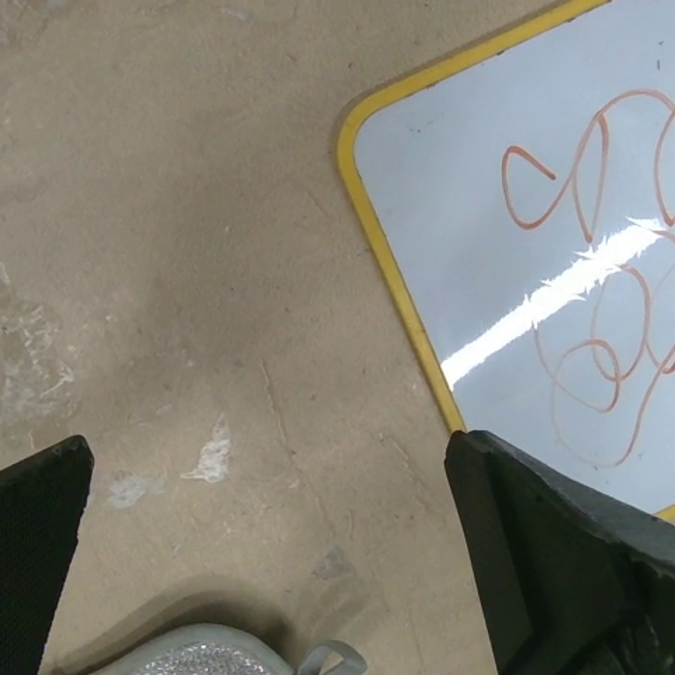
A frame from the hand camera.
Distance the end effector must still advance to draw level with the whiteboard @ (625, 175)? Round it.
approx. 12 cm
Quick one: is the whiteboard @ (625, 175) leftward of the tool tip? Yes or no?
no
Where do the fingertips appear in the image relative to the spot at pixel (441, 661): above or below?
above
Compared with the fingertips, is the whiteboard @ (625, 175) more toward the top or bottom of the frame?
top
